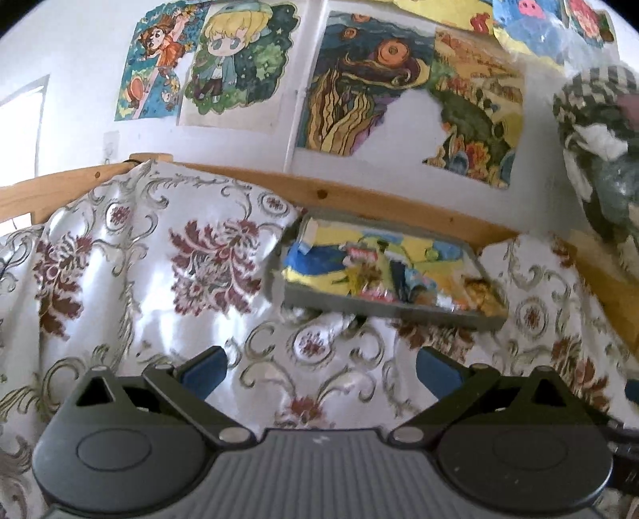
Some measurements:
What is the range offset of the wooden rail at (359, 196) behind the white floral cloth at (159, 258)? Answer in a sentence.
The depth gap between the white floral cloth at (159, 258) and the farther wooden rail at (359, 196) is 25.5 cm.
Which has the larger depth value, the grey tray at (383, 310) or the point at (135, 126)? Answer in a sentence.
Between the grey tray at (383, 310) and the point at (135, 126), the object deeper in the scene is the point at (135, 126).
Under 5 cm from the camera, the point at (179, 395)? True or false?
false
